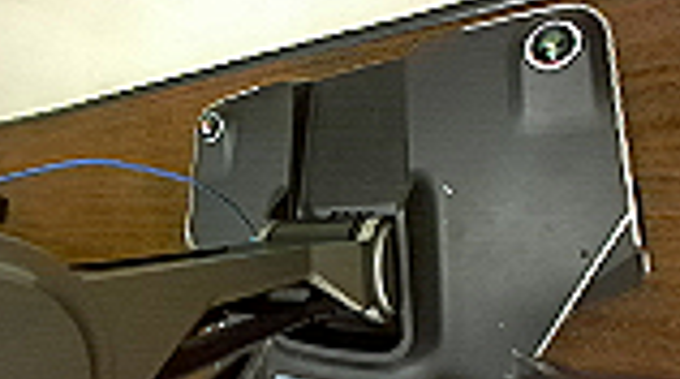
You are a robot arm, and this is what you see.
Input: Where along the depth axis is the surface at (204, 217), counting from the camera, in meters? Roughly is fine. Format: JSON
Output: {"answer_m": 0.69}
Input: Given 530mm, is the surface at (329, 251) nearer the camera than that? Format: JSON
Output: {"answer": true}
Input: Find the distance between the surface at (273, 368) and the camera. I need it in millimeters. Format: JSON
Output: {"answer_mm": 544}
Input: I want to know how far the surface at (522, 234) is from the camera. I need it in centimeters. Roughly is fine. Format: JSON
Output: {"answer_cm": 43}
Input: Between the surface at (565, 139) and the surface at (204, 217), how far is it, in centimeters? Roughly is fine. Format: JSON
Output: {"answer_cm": 56}
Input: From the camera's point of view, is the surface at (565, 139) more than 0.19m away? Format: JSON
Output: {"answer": true}
